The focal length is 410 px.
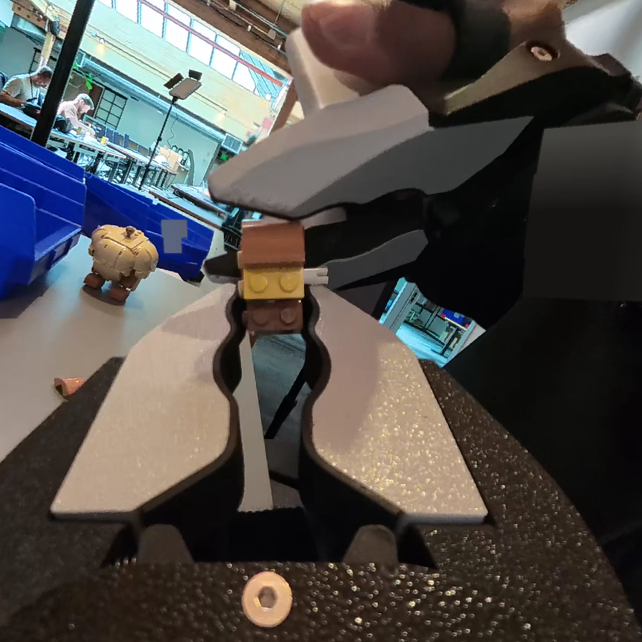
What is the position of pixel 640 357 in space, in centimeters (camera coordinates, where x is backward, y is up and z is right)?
(-16.3, -1.3, 11.4)

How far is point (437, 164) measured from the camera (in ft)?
0.40

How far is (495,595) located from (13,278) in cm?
39.6

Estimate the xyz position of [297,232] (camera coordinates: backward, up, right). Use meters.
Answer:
(-0.107, 0.023, -0.007)

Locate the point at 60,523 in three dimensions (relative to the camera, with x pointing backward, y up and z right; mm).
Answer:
(-56, -30, -39)

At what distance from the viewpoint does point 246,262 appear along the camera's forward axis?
0.10 m

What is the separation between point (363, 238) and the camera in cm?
15.4

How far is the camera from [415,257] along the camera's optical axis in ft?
0.59

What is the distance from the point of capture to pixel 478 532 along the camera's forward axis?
6.4 centimetres

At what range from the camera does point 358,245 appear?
15.3 cm

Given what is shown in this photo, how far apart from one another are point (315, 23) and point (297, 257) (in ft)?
0.20

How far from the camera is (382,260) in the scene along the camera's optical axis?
0.17 m

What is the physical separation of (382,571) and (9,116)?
449.9 centimetres

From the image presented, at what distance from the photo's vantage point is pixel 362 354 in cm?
9.7

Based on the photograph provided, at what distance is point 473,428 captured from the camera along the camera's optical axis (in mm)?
81
